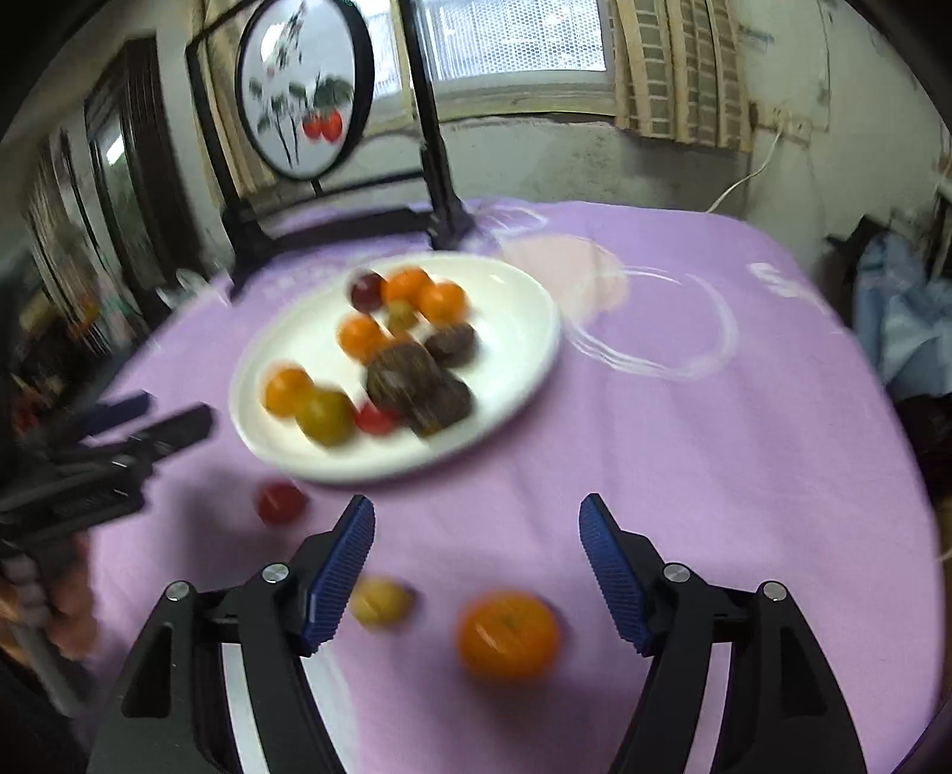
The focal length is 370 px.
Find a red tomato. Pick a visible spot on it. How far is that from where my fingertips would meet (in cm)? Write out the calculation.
Where the fingertips would meet: pixel (481, 507), depth ≈ 12.9 cm
Red tomato: pixel (372, 420), depth ≈ 20.7 cm
Ahead = object depth - fingertip depth = 20.7 - 12.9 = 7.8 cm
Right of the fingertips ≈ -6.3 cm
Down from the fingertips ≈ -2.8 cm
Total distance = √(ahead² + right² + down²) = √(7.8² + (-6.3)² + (-2.8)²) = 10.4 cm
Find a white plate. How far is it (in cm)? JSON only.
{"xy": [513, 315], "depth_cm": 28.0}
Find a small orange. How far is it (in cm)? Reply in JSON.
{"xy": [507, 638], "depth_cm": 11.8}
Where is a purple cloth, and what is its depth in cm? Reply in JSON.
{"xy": [732, 425], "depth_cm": 18.8}
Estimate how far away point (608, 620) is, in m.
0.14
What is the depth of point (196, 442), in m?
0.13
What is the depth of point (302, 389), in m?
0.23
